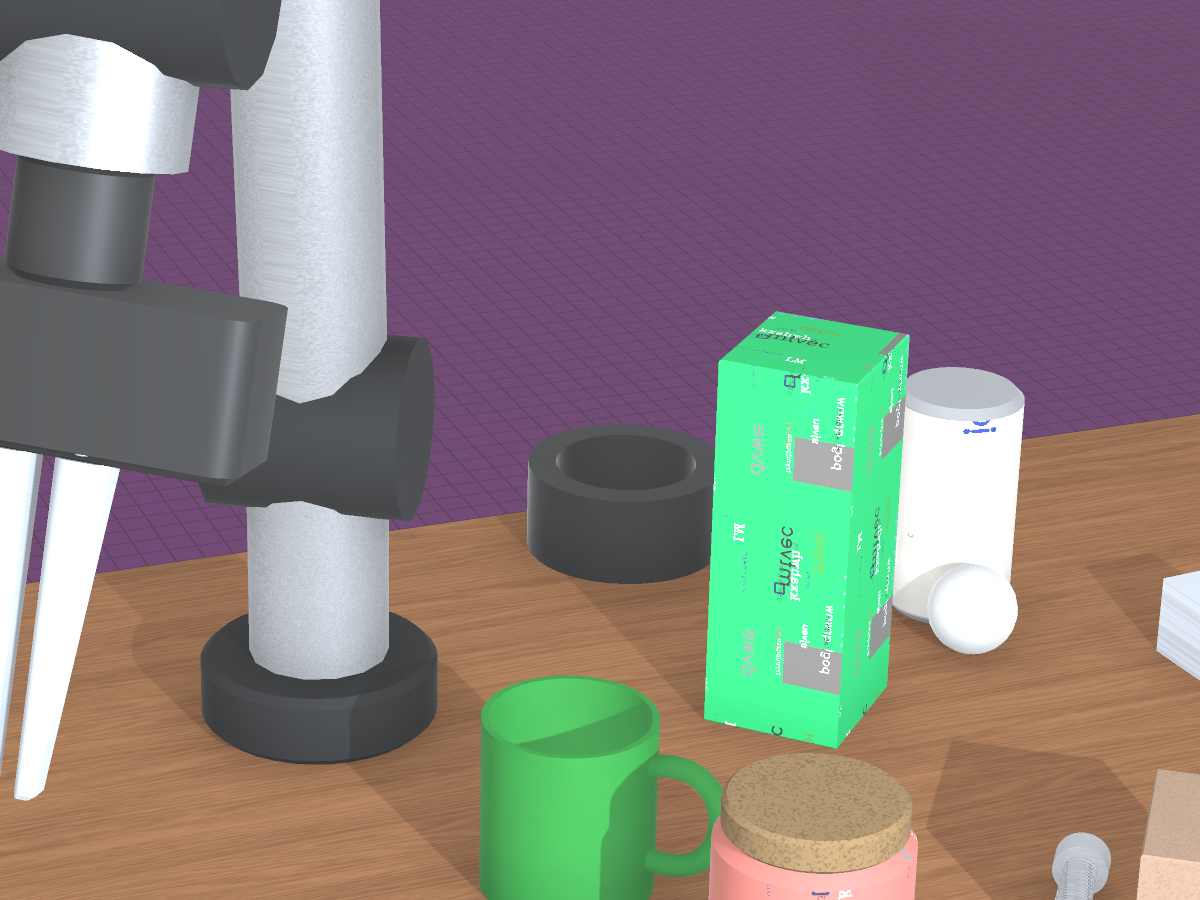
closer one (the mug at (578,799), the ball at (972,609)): The mug
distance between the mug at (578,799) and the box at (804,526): 21cm
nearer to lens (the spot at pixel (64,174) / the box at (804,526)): The spot at pixel (64,174)
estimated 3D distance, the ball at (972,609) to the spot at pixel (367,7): 46cm
